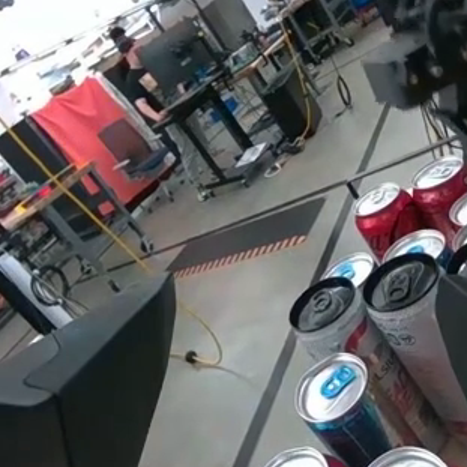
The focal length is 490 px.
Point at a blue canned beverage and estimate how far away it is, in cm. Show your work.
Location: (337, 407)
Endpoints: (317, 435), (367, 395)
Apparent span = sqrt((367 - 317)^2 + (435 - 395)^2) = 64 px
Actual span ≈ 3.9 cm
Depth = focal length * actual span / apparent span = 490 * 3.9 / 64 = 29.9 cm
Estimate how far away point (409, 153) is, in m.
3.054
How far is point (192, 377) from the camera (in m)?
2.403
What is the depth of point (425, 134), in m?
3.136
